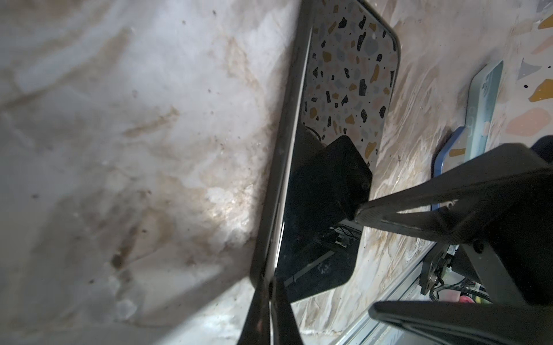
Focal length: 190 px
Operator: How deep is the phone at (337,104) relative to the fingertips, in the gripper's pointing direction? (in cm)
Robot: 5.1 centimetres
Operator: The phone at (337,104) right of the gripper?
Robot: yes
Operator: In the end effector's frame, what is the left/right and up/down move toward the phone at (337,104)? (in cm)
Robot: right: 3.7 centimetres, up: 7.5 centimetres
